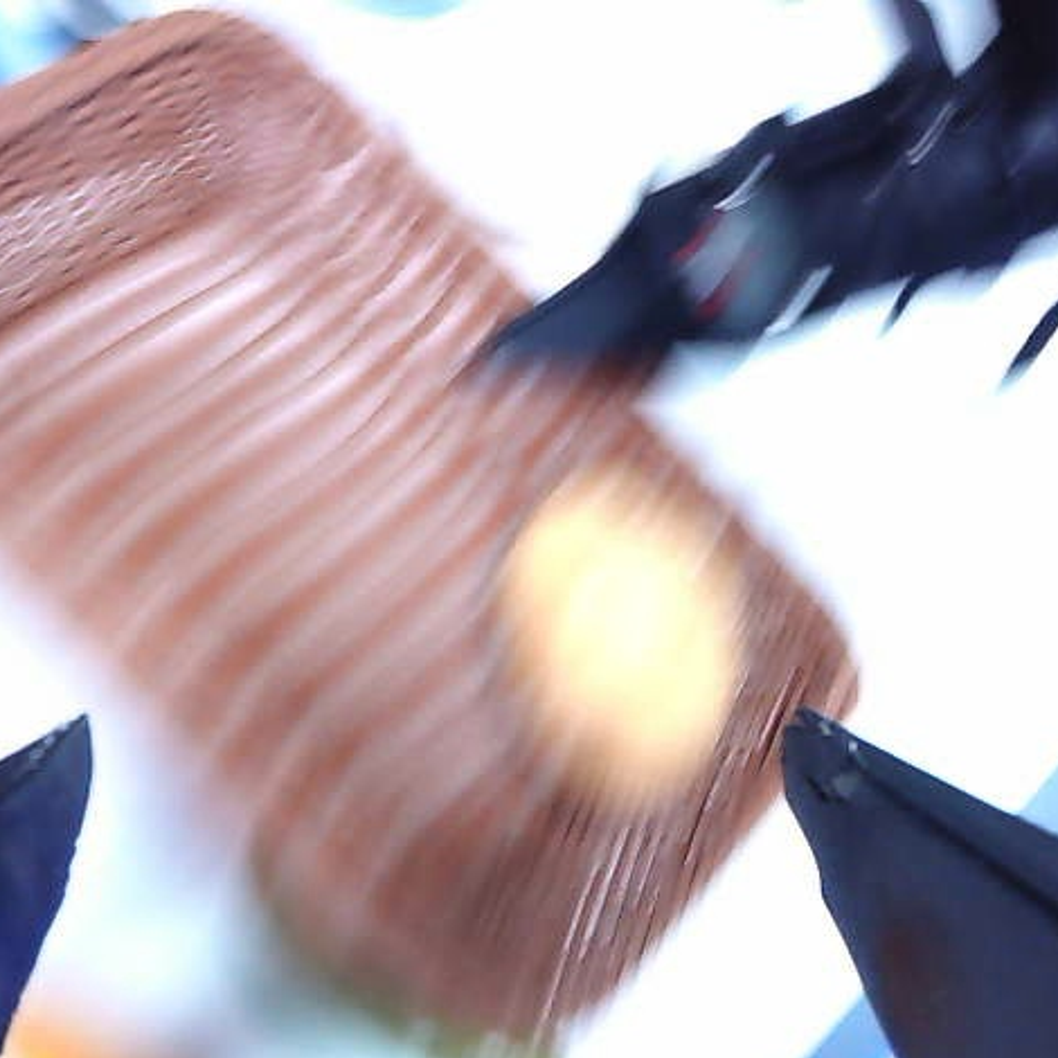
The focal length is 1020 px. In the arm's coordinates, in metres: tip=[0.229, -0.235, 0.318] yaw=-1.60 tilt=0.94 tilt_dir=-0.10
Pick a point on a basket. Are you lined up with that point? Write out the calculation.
Basket: at (223, 494)
Where the gripper would land if it went straight down: (376, 1030)
Error right in the image ≈ -0.062 m
Error up in the image ≈ 0.159 m
Image right, in the arm's axes = (cos(yaw), sin(yaw)) = (cos(-1.60), sin(-1.60)) = (-0.029, -1.000)
Image up, in the arm's axes = (-sin(yaw), cos(yaw)) = (1.000, -0.029)
Move = error right × image right + error up × image up = -0.062 × (-0.029, -1.000) + 0.159 × (1.000, -0.029) = (0.161, 0.057) m
Goal = tip + move = (0.229, -0.235) + (0.161, 0.057) = (0.390, -0.178) m
Length of the move = √(0.161² + 0.057²) = 0.171 m
Lined up (within 0.02 m)? 0.171 ≥ 0.02, so no
